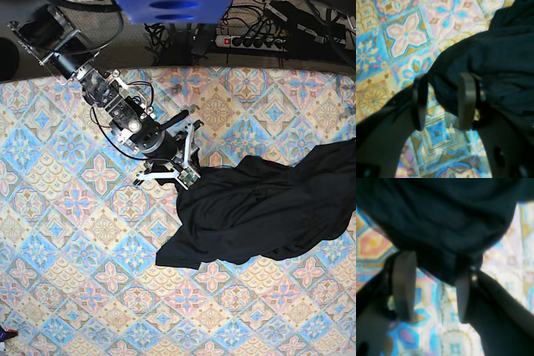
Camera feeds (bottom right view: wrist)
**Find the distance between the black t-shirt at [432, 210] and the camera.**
15.6 cm

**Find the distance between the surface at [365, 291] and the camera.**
7.7 cm

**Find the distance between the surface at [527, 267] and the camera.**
17.3 cm

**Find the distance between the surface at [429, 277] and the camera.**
14.7 cm

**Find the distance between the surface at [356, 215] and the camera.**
14.1 cm

